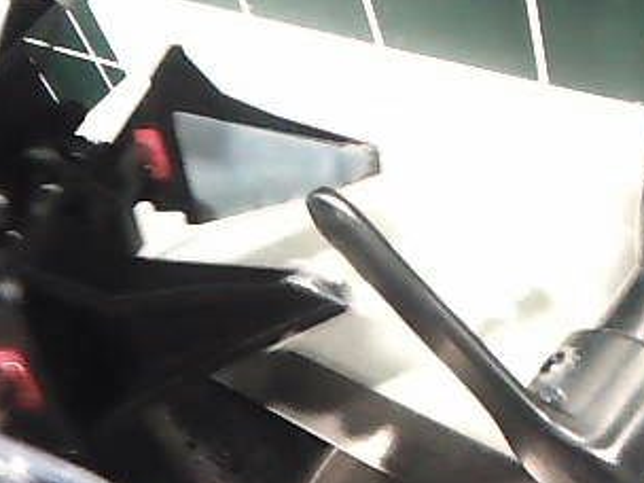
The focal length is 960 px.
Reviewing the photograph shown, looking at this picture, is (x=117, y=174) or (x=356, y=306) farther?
(x=356, y=306)

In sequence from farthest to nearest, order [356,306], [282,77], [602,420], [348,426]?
1. [282,77]
2. [356,306]
3. [348,426]
4. [602,420]

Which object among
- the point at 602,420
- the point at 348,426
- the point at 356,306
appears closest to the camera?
the point at 602,420

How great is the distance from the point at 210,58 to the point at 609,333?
291 millimetres

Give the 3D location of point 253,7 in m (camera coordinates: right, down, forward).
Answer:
(-0.032, -0.109, 0.440)

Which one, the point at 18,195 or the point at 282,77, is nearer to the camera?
the point at 18,195

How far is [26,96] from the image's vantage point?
28.5 centimetres

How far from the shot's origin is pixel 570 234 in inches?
15.01

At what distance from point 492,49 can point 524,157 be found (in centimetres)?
4.7

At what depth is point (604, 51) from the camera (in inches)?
13.01

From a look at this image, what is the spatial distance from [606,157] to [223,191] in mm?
142

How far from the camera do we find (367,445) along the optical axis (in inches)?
13.58

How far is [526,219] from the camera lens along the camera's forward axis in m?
0.39

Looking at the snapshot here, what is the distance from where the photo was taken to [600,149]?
1.150 feet

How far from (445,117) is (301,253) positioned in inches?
3.33

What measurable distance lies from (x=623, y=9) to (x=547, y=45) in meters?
0.04

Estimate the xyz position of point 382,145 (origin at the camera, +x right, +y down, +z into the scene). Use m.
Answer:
(0.027, -0.044, 0.435)

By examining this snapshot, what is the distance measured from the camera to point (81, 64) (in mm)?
588

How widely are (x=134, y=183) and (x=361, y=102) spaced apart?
0.14 meters

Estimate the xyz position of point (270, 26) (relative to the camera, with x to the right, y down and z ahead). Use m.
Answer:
(-0.024, -0.100, 0.443)

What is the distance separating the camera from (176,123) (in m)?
0.32

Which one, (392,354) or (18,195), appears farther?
(392,354)

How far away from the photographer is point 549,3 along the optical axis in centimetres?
32.8
